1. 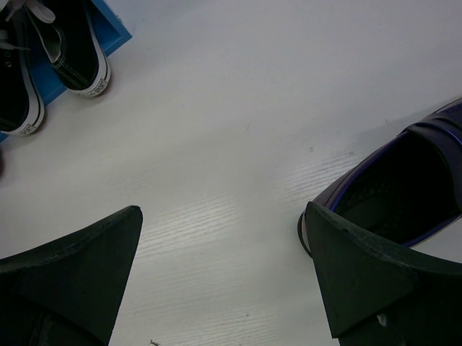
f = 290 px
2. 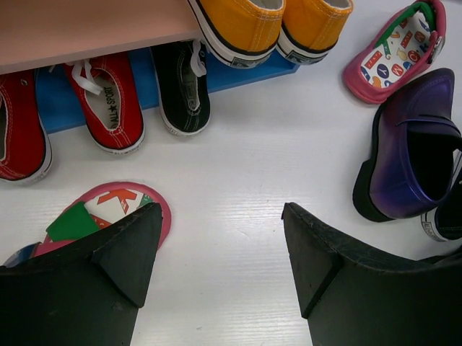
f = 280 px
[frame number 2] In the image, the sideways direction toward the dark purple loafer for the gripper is right.
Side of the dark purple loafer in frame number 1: right.
